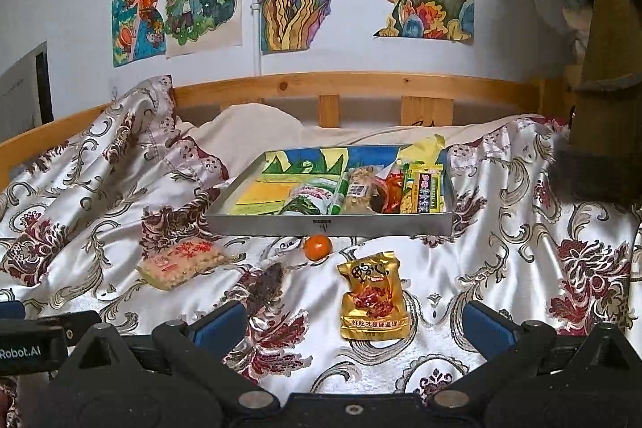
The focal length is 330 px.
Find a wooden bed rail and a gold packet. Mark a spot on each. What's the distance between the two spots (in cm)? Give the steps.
Wooden bed rail: at (428, 97), depth ≈ 69.6 cm
Gold packet: at (374, 313), depth ≈ 30.3 cm
Gap across the image ≈ 39.3 cm
Depth gap = 69.6 - 30.3 = 39.3 cm
Straight-line distance = sqrt(gap across the image^2 + depth gap^2) = sqrt(39.3^2 + 39.3^2) = 55.6 cm
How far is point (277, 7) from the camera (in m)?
0.694
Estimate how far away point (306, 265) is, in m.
0.365
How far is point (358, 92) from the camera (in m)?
0.712
